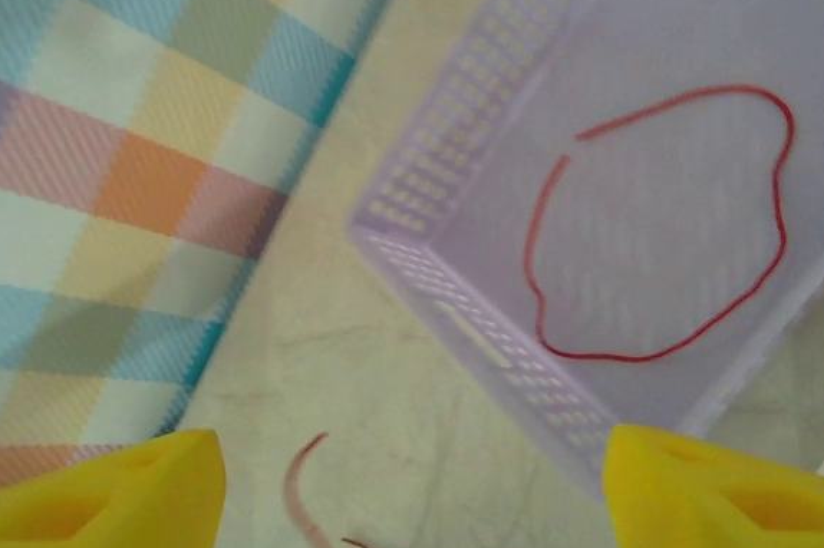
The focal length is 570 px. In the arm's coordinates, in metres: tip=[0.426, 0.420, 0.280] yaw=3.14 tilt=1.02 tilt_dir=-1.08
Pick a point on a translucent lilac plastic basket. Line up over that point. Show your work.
Translucent lilac plastic basket: at (628, 5)
Where the gripper would land: (730, 464)
Error right in the picture ≈ 0.000 m
Error up in the picture ≈ 0.297 m
Picture right, in the arm's axes = (cos(yaw), sin(yaw)) = (cos(3.14), sin(3.14)) = (-1.000, 0.002)
Picture up, in the arm's axes = (-sin(yaw), cos(yaw)) = (-0.002, -1.000)
Move = error right × picture right + error up × picture up = 0.000 × (-1.000, 0.002) + 0.297 × (-0.002, -1.000) = (-0.001, -0.297) m
Goal = tip + move = (0.426, 0.420) + (-0.001, -0.297) = (0.425, 0.123) m
Length of the move = √((-0.001)² + (-0.297)²) = 0.297 m
Lined up before moving (within 0.02 m)? 0.297 ≥ 0.02, so no
